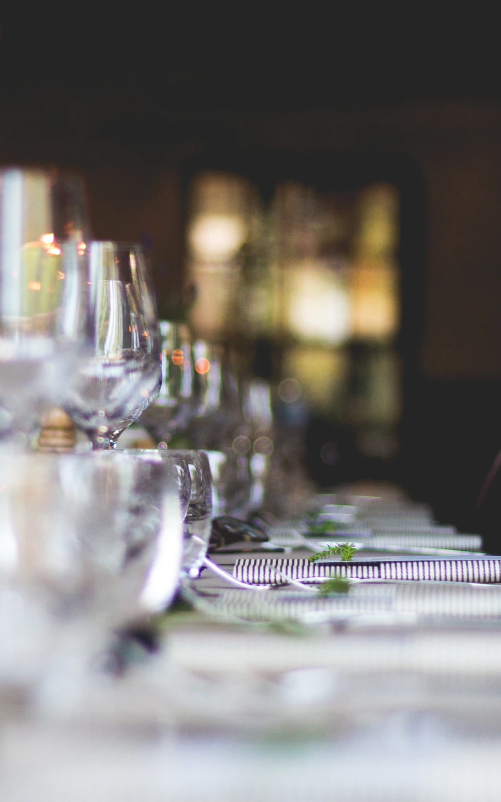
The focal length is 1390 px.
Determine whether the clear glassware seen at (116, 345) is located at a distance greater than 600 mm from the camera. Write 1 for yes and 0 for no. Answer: 1
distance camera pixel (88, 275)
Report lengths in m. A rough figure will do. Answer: 0.91 m.
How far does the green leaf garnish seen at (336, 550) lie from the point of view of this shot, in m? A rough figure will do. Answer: 0.98 m.
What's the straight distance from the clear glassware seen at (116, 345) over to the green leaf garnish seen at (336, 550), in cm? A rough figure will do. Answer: 21 cm.
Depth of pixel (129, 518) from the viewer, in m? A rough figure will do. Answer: 0.72 m.
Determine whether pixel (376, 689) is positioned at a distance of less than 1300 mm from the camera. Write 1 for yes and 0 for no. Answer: 1
